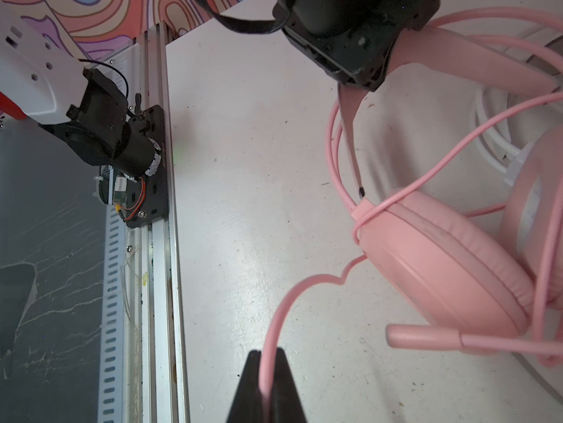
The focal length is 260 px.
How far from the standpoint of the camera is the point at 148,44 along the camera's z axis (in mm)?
521

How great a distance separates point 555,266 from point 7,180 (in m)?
0.82

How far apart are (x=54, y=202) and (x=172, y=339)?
0.35 m

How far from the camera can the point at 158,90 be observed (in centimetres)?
47.0

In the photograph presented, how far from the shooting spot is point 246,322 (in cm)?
30.0

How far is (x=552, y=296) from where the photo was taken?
13.9 cm

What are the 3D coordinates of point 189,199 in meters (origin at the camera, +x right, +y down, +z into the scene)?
(-0.136, -0.016, 0.376)

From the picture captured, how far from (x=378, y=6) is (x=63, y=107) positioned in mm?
302

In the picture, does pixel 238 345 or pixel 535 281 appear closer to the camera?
pixel 535 281

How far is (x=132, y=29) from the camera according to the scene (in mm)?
532

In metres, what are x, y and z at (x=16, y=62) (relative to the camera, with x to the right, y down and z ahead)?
(-0.239, -0.126, 0.223)

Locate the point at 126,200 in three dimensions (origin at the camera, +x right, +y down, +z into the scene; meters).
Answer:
(-0.243, -0.017, 0.396)

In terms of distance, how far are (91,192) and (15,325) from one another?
0.751ft

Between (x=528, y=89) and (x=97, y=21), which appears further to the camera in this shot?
(x=97, y=21)

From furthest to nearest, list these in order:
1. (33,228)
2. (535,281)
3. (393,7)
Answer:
1. (33,228)
2. (393,7)
3. (535,281)

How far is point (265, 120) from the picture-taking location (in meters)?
0.38

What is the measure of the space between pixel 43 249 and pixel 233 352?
0.39 metres

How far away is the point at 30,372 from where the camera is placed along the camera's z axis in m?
0.36

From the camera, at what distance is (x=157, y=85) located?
47.5 centimetres

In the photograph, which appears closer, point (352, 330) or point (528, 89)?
point (528, 89)

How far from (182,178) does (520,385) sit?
0.42 m

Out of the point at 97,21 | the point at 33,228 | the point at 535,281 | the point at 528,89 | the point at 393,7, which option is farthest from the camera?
the point at 97,21

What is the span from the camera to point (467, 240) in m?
0.14
